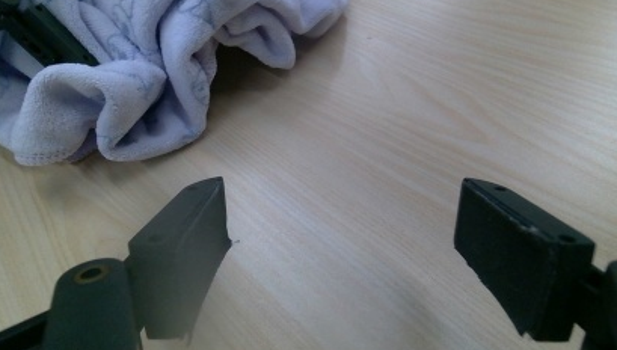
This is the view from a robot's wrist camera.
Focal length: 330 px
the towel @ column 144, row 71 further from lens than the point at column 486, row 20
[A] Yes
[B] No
[B]
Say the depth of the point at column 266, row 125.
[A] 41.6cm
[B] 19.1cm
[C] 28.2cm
[B]
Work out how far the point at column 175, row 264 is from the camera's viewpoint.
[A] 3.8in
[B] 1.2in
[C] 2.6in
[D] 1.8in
[C]
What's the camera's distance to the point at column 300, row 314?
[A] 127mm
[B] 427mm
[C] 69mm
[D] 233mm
[A]
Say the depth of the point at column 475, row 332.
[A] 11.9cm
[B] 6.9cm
[A]
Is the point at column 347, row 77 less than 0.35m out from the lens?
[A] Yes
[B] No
[A]
